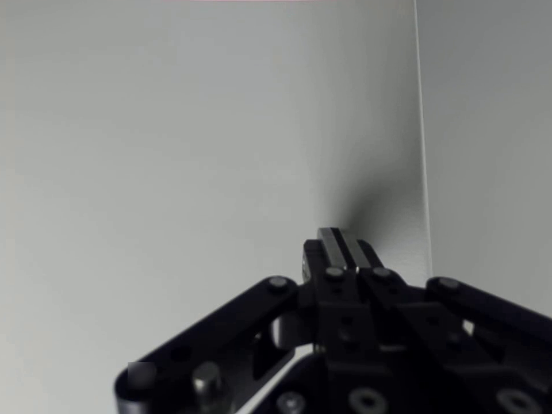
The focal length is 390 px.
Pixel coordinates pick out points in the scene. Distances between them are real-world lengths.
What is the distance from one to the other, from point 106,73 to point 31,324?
332mm

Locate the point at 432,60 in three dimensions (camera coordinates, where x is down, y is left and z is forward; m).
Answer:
(-0.212, -0.224, 0.579)

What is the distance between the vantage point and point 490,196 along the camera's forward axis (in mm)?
513

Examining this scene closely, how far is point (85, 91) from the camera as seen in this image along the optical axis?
20.27 inches

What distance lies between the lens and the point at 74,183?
0.462 metres

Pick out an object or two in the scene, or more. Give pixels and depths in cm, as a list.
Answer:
- light grey cabinet door (154, 143): 49.8 cm

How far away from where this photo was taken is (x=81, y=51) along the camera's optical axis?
1.766ft

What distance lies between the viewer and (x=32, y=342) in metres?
0.388

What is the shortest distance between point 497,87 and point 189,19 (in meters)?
0.446

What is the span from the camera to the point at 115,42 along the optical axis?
0.550 metres

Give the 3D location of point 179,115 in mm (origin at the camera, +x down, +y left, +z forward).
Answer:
(-121, 127, 513)

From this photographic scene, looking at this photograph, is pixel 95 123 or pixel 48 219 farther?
pixel 95 123

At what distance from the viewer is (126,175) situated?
477 mm

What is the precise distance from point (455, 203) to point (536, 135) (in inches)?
5.94

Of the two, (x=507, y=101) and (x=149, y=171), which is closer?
(x=149, y=171)

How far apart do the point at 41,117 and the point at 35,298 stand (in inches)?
9.26

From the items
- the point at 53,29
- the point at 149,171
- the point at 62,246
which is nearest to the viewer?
the point at 62,246

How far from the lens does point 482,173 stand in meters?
0.519
